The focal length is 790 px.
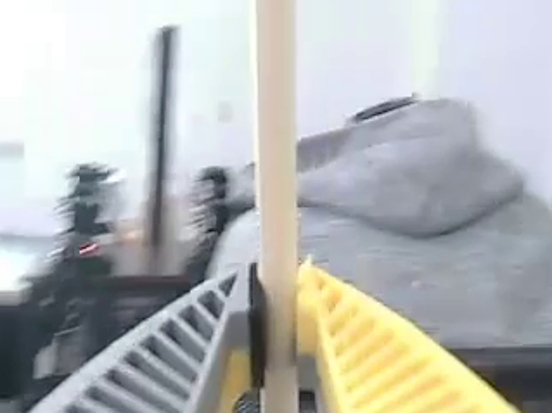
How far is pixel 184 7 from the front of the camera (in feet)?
6.317

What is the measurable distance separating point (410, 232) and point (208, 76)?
1.213 m

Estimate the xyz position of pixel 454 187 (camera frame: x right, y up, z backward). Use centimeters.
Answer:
(19.5, 2.1, -85.1)

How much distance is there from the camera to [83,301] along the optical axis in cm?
126.9

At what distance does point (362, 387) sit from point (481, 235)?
30.68 inches

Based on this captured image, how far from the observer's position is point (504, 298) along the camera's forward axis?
797 mm

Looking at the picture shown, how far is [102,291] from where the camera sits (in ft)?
4.197

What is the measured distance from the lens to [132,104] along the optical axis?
1.939 meters

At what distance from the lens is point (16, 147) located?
1942mm

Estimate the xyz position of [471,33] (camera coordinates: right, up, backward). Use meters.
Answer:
(0.459, 0.405, -1.802)

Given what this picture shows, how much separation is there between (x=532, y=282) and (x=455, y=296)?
0.336 feet

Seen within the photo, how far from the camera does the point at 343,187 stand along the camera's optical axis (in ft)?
2.755

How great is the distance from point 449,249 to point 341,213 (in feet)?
0.388

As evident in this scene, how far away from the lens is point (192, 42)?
1.933 meters

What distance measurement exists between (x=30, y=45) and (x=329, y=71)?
736mm

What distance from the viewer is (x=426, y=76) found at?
188.2 cm

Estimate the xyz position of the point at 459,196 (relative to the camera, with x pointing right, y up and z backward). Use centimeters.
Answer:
(20.0, 1.1, -85.0)
